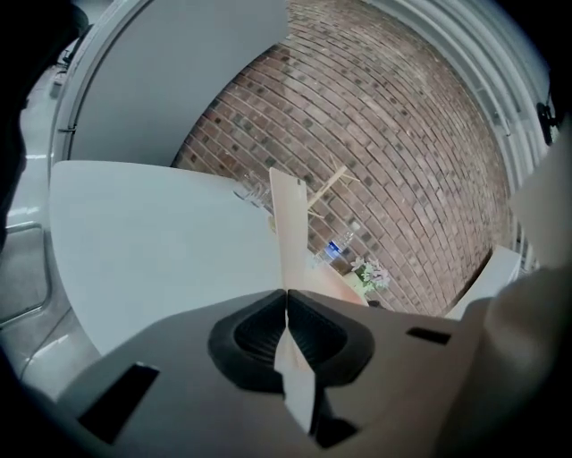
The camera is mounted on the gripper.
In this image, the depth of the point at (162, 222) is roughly 16.8 centimetres.
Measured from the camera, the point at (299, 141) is 52.3 centimetres away.
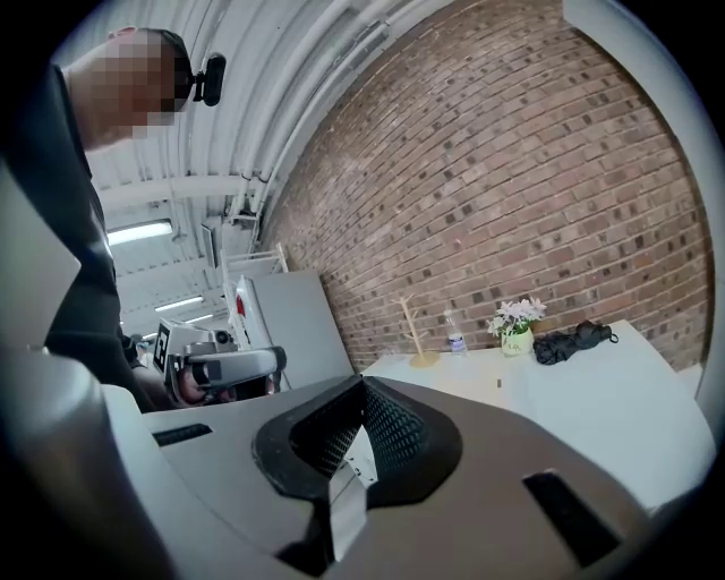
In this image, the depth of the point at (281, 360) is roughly 14.2 centimetres.
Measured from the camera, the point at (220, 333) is 18.4 centimetres away.
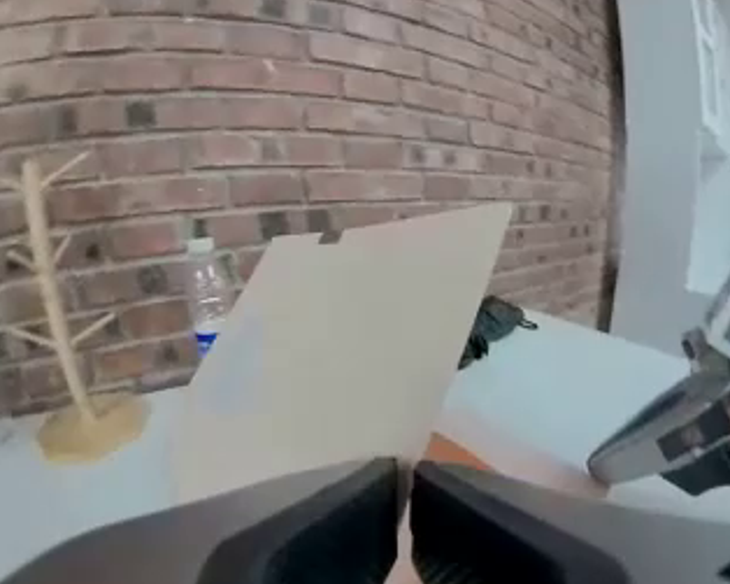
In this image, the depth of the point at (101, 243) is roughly 44.0 centimetres.
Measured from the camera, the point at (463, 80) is 66.8 centimetres away.
